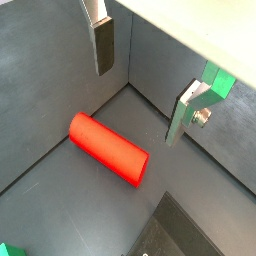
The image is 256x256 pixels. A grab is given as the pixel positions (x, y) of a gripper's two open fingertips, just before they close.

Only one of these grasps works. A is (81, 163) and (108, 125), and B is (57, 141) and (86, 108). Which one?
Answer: A

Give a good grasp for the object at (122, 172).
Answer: [[103, 179], [108, 126]]

